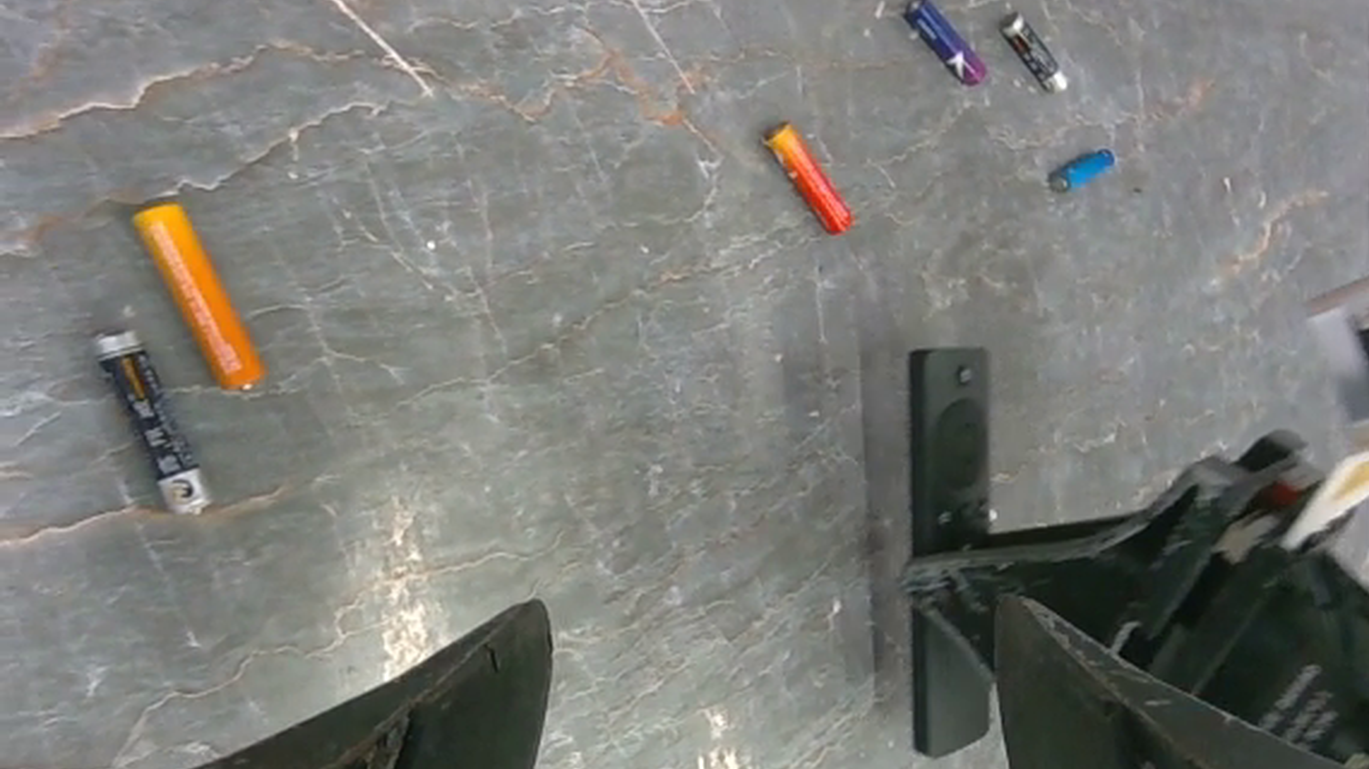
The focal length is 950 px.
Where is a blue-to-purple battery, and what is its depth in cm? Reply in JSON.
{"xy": [921, 13], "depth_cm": 36.9}
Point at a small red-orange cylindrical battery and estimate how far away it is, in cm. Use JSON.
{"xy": [162, 224], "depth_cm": 21.1}
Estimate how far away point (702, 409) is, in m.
0.32
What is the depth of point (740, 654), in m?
0.33
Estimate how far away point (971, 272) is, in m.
0.40
